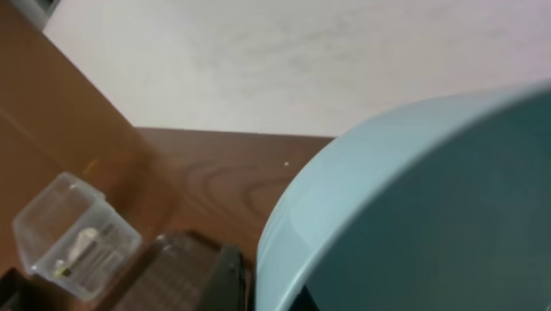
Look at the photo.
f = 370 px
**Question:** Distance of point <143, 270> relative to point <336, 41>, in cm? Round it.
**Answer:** 38 centimeters

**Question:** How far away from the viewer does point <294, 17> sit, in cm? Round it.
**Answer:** 35 centimeters

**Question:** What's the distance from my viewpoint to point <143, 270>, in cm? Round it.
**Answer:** 49 centimeters

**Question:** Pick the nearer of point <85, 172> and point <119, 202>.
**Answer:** point <119, 202>

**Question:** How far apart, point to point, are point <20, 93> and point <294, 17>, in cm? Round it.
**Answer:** 87 centimeters

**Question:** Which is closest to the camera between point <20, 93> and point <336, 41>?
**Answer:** point <336, 41>

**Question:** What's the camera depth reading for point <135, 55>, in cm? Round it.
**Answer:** 67 centimeters

